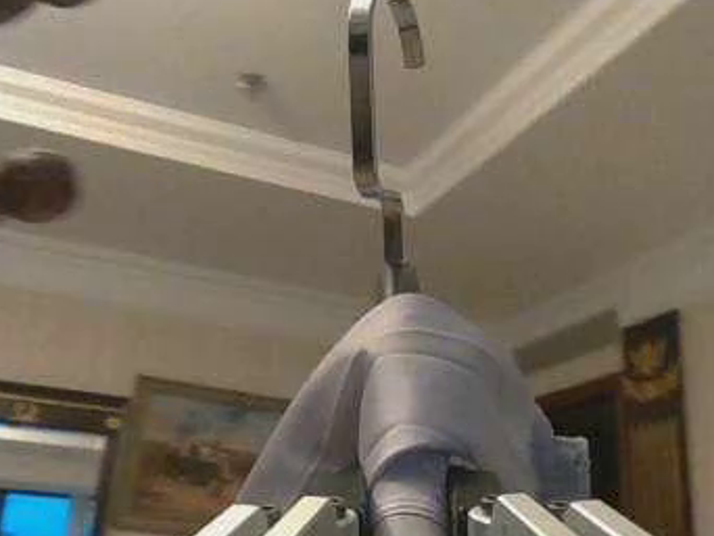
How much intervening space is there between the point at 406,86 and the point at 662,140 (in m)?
0.775

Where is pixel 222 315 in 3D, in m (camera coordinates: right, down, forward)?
(-0.594, 0.214, 3.643)

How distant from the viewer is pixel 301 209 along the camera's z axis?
302.9 centimetres

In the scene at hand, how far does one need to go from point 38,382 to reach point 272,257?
105.9 cm

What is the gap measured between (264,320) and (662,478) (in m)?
1.788

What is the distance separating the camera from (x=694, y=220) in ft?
9.625

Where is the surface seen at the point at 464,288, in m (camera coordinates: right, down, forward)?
(0.483, 0.095, 3.695)

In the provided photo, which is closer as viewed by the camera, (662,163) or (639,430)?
(662,163)

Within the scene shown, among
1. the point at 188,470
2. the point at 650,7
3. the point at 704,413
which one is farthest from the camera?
the point at 188,470

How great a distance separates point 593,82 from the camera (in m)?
2.184

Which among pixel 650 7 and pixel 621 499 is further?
pixel 621 499

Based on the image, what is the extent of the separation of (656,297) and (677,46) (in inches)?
55.82

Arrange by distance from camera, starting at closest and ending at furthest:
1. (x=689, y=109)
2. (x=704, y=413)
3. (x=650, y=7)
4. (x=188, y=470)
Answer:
1. (x=650, y=7)
2. (x=689, y=109)
3. (x=704, y=413)
4. (x=188, y=470)

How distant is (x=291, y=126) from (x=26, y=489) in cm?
168.4

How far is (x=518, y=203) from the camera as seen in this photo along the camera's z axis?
9.440 ft

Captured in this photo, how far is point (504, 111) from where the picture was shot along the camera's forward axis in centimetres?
247.9

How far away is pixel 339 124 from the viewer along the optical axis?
266.5 cm

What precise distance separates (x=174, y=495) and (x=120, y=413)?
0.396 metres

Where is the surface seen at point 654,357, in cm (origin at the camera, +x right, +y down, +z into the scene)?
(113.0, 34.2, 311.3)

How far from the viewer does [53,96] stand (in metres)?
2.539

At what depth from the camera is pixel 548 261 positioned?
3.358 metres

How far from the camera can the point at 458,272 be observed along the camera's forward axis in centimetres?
350.8
